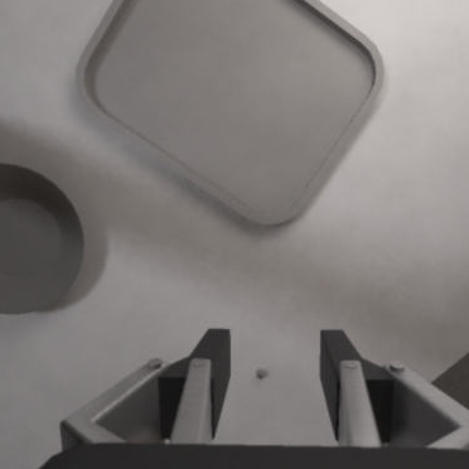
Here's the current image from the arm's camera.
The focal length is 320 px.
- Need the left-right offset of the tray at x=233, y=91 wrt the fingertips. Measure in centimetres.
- Approximately 4.0 cm left.
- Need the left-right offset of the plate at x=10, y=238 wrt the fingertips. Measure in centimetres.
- Approximately 25.8 cm left.
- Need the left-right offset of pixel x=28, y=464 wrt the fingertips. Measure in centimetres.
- Approximately 26.3 cm left.
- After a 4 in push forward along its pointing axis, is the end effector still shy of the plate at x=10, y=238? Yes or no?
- yes
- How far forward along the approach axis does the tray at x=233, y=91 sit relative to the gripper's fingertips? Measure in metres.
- 0.182 m along the approach axis.
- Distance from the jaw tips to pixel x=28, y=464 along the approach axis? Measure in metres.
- About 0.165 m.
